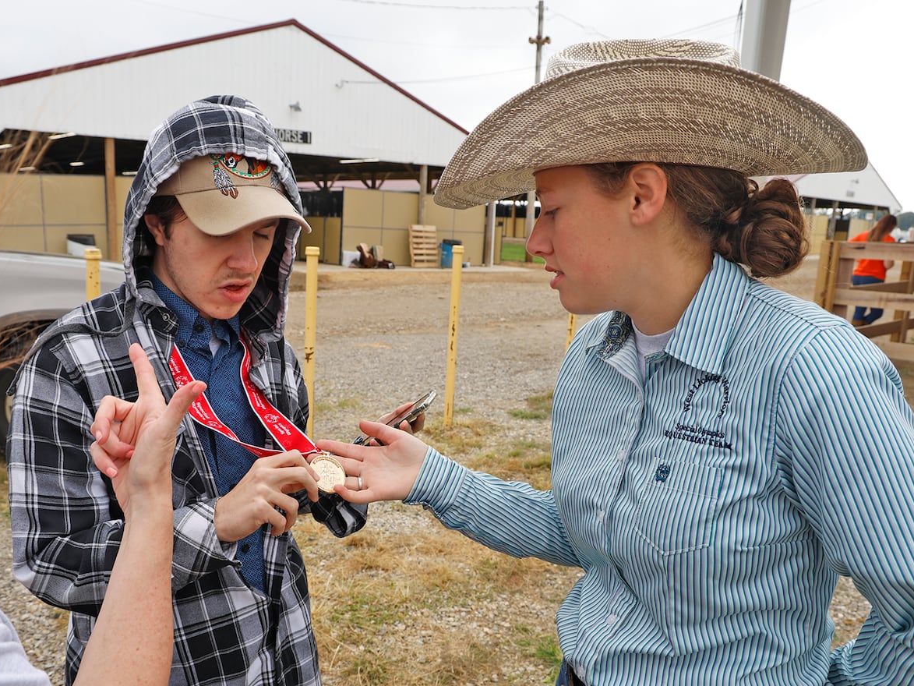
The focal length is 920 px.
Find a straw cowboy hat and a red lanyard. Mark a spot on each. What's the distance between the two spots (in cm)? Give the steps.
Straw cowboy hat: pixel (646, 121), depth ≈ 84.0 cm
Red lanyard: pixel (255, 402), depth ≈ 99.3 cm
Difference in the image plane ≈ 46.2 cm
Depth difference = 99.3 - 84.0 = 15.3 cm
Total distance = √(difference in the image plane² + depth difference²) = √(46.2² + 15.3²) = 48.7 cm
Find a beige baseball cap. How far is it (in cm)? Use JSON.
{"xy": [229, 193], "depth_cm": 95.7}
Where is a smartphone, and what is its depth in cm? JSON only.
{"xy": [405, 414], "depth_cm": 107.8}
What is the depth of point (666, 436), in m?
0.83
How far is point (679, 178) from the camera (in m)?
0.87
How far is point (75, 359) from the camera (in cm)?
88.9
